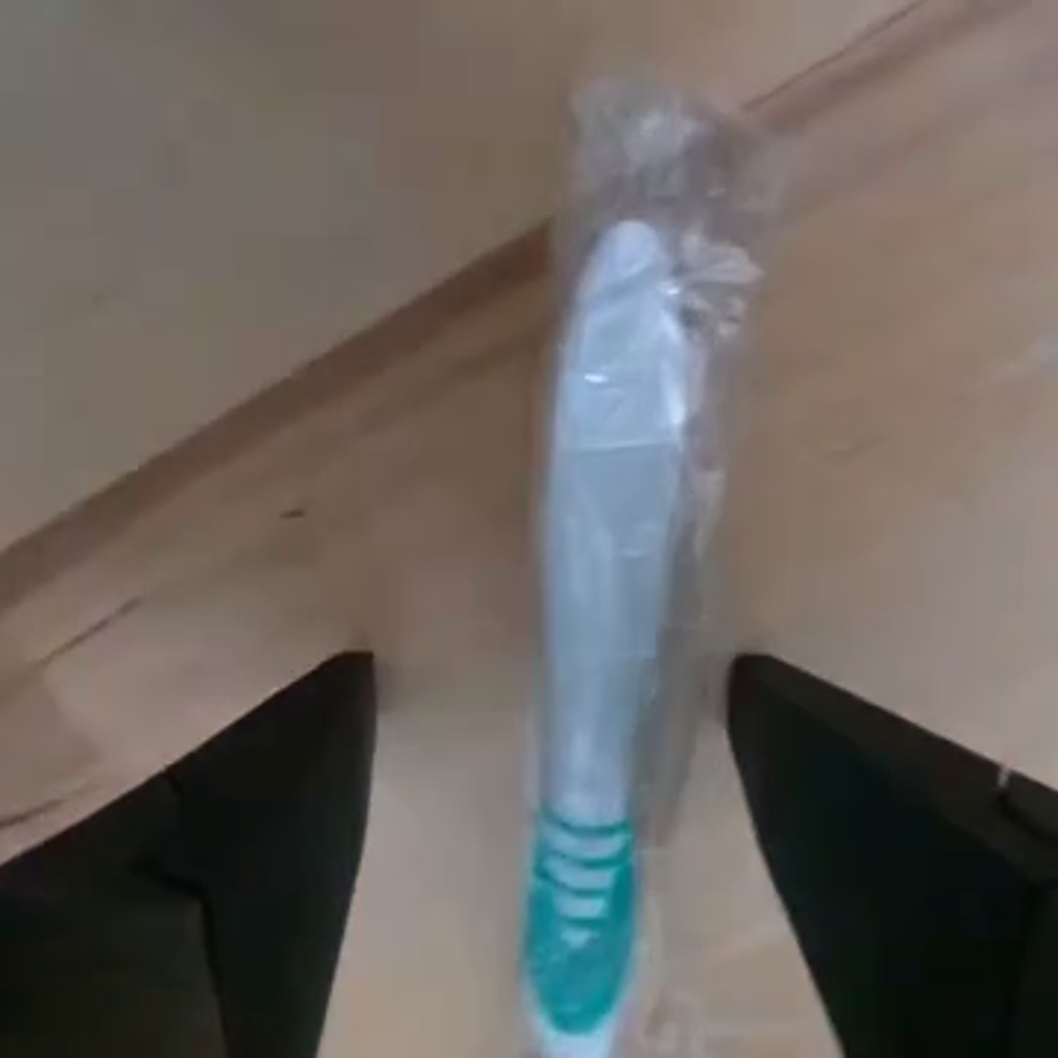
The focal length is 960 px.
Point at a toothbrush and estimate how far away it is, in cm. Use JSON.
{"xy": [627, 354], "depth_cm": 9.2}
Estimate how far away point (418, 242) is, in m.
0.091
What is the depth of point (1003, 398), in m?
0.096
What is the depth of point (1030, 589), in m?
0.104
